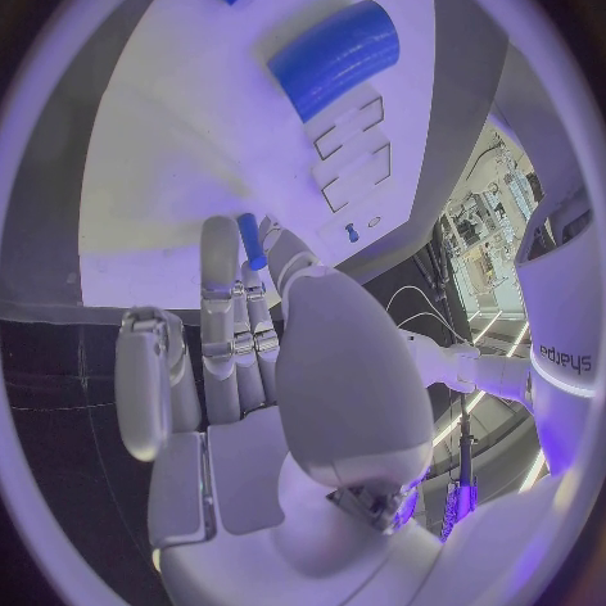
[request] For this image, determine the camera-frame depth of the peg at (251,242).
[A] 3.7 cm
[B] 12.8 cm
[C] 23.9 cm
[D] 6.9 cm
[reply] [B]
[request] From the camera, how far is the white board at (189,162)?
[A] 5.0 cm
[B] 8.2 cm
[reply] [B]
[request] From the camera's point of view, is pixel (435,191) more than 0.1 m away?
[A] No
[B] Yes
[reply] [B]
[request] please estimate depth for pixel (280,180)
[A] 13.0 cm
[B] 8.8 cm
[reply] [A]
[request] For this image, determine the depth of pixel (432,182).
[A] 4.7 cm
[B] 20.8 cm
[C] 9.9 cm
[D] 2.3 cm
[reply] [B]
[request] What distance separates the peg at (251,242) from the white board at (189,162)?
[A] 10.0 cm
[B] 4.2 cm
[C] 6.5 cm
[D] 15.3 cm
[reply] [C]
